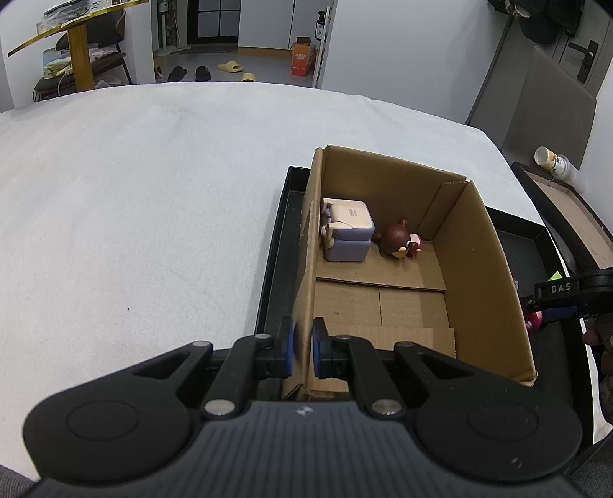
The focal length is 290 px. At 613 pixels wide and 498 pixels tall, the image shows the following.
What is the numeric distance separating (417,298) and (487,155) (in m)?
0.47

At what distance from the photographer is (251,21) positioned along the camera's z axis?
1845 millimetres

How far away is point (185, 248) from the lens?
0.867ft

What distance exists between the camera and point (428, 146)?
1.543ft

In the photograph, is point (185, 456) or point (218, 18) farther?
point (218, 18)

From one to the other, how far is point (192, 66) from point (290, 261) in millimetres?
2348

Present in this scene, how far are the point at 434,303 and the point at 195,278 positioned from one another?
0.23m

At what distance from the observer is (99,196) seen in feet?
0.96

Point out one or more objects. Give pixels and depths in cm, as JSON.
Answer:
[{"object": "cardboard box", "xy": [483, 268], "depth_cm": 20.4}, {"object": "lilac toy", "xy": [347, 230], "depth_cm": 23.3}, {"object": "white cloth-covered table", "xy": [134, 199], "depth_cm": 29.8}, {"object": "black tray", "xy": [277, 245], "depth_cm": 27.5}]

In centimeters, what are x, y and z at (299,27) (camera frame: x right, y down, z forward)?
(-2.8, -196.9, 187.7)

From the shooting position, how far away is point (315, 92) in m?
0.56

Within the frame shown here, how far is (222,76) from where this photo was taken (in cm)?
168.0

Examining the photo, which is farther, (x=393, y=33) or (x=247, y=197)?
(x=393, y=33)

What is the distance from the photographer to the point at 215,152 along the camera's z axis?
1.219 ft

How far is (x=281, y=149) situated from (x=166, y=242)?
0.22 meters

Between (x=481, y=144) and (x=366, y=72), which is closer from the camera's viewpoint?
(x=481, y=144)

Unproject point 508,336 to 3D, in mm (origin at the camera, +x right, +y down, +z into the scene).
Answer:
(148, 58, 159)

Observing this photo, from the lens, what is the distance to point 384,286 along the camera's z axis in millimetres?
255
